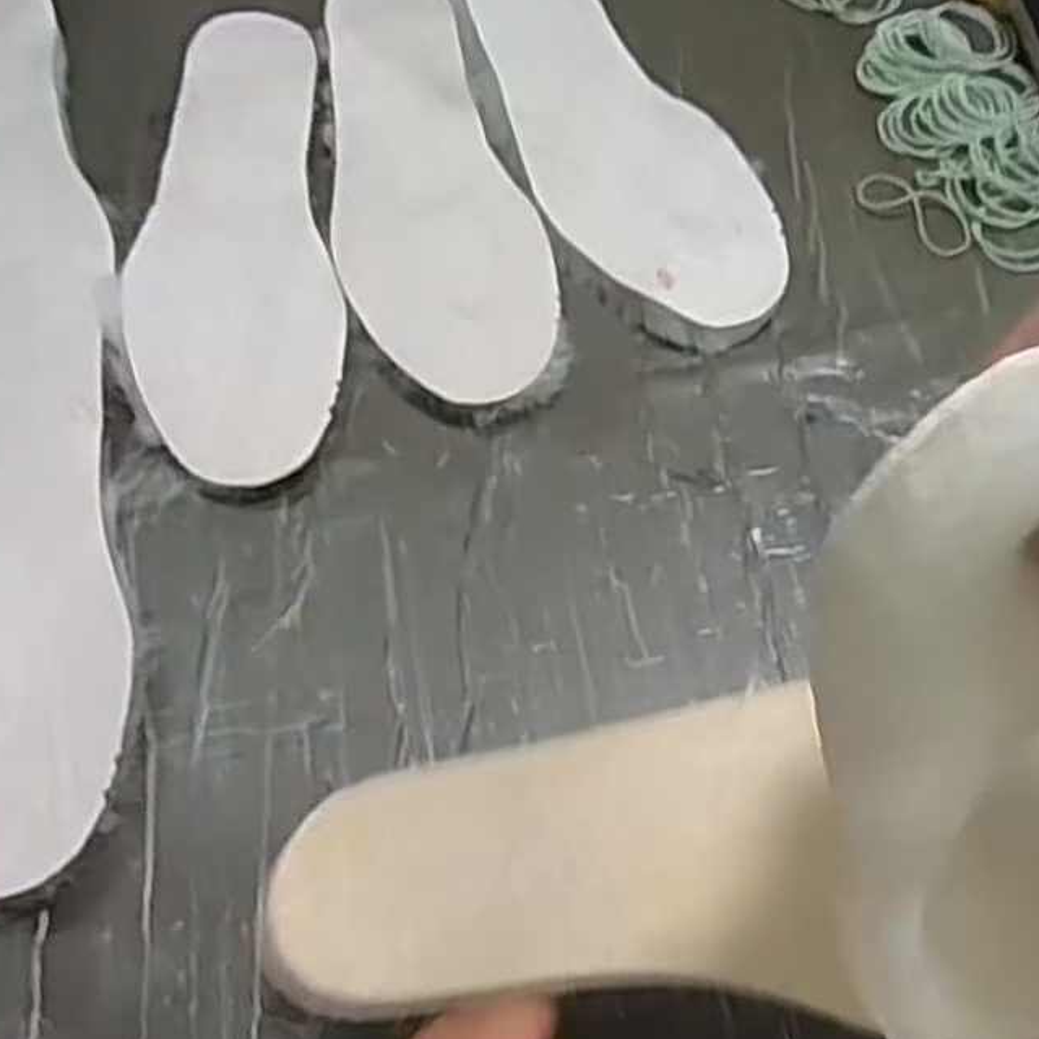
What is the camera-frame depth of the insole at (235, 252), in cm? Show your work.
Opposite edges: (206, 22), (258, 487)
Actual span parallel to the image plane ≈ 21.5 cm
Apparent span = √((258 − 206)² + (487 − 22)²) = 468 px
Focal length ≈ 1180 px
Distance = focal length × actual span ÷ apparent span = 1180 × 21.5 ÷ 468 = 54.2 cm
